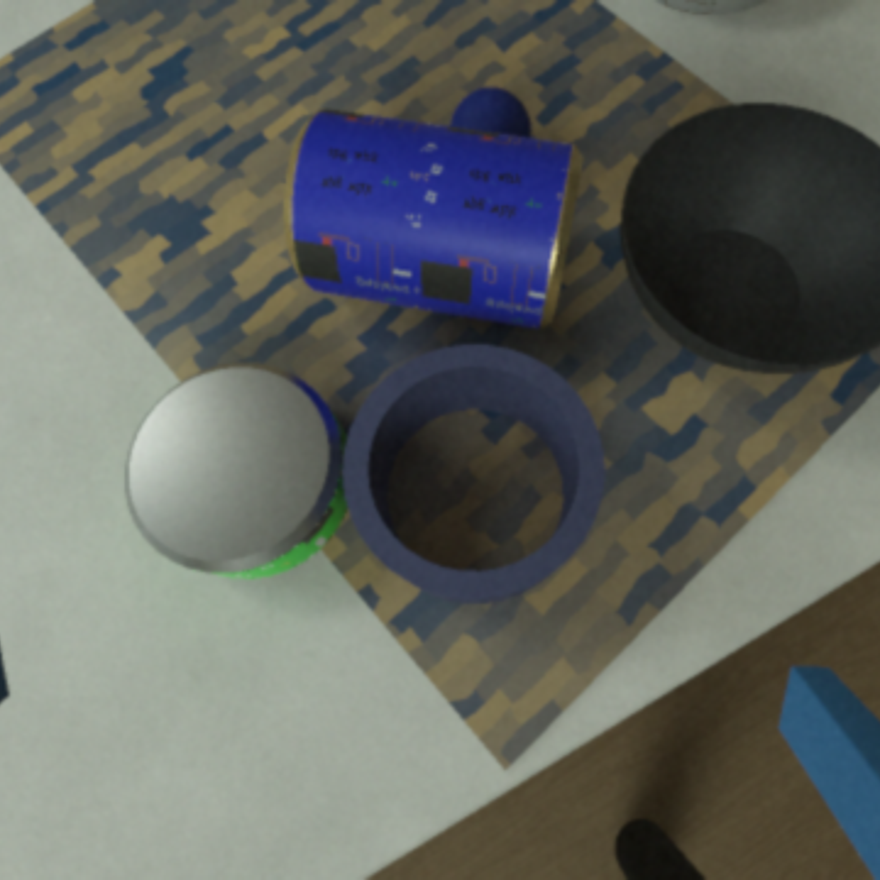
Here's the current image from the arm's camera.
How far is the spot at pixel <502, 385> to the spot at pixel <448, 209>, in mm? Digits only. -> 69
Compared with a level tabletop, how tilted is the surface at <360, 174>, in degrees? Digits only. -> 16
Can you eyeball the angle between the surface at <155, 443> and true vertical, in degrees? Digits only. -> 90
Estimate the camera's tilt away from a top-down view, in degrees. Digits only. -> 17
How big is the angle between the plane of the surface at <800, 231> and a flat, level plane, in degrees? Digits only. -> 49
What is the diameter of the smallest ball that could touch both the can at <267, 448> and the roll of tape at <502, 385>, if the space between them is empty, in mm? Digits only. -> 5
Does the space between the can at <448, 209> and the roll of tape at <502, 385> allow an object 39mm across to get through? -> no
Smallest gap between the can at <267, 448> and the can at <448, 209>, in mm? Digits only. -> 39
